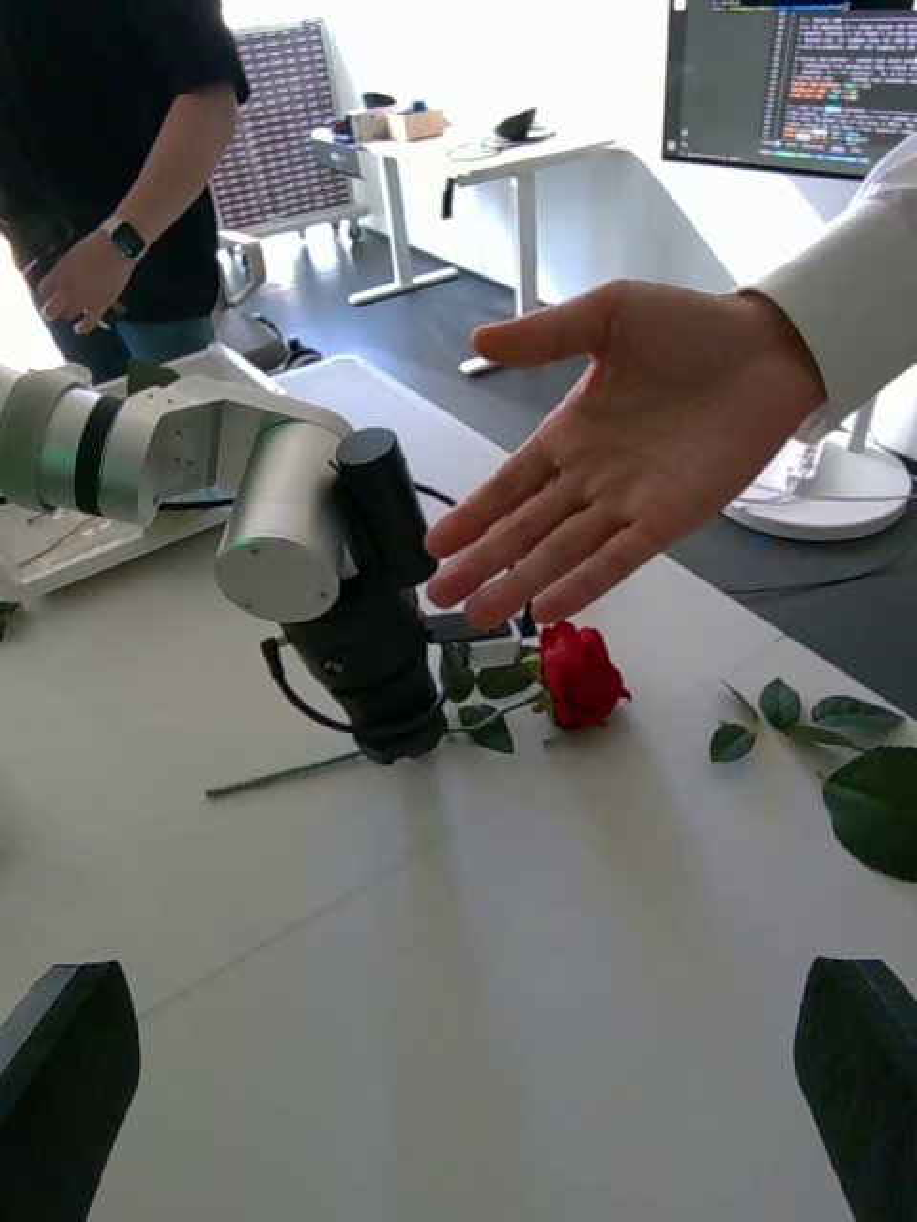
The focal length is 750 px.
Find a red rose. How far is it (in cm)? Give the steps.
Location: (581, 680)
Edge pixels: (544, 684), (612, 665)
Size in the image = sqrt((612 - 544)^2 + (684 - 665)^2) = 71 px
Actual size: about 5.4 cm
Depth = focal length * actual size / size in the image = 750 * 5.4 / 71 = 57.0 cm
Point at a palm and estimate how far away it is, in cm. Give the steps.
Location: (667, 413)
Edge pixels: (514, 324), (670, 544)
Size in the image = sqrt((670 - 514)^2 + (544 - 324)^2) = 270 px
Actual size: about 10.7 cm
Depth = focal length * actual size / size in the image = 750 * 10.7 / 270 = 29.7 cm
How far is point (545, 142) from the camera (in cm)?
257.8
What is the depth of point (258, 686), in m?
0.679
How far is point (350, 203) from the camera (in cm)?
440.7
